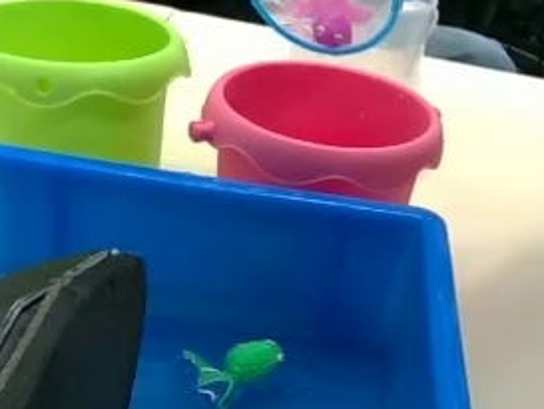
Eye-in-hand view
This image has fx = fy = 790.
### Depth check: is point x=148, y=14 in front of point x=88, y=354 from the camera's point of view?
No

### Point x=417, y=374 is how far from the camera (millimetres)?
~250 mm

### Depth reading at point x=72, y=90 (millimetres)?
~371 mm

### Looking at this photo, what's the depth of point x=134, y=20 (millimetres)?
~442 mm

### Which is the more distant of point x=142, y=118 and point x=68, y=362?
Point x=142, y=118

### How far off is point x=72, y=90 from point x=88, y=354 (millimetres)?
~309 mm

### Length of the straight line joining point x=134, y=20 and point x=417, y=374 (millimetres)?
~275 mm

